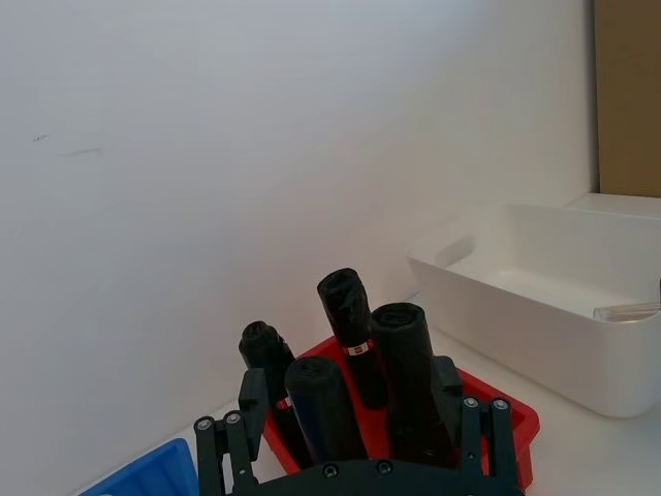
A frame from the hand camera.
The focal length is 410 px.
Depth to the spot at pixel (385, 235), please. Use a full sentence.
The image puts the spot at pixel (385, 235) at a depth of 61.4 centimeters.

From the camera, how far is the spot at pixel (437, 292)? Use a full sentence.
The depth at the spot at pixel (437, 292) is 50.8 centimeters.

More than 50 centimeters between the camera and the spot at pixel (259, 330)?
No

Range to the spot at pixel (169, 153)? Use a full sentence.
The spot at pixel (169, 153) is at a depth of 45.1 centimeters.

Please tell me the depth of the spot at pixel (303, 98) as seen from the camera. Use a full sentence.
The distance from the camera to the spot at pixel (303, 98) comes out to 51.4 centimeters.

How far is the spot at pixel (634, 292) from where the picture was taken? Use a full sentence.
The range from the camera to the spot at pixel (634, 292) is 48.0 centimeters.

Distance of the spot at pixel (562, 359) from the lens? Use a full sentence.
Relative to the camera, the spot at pixel (562, 359) sits at a depth of 37.0 centimeters.

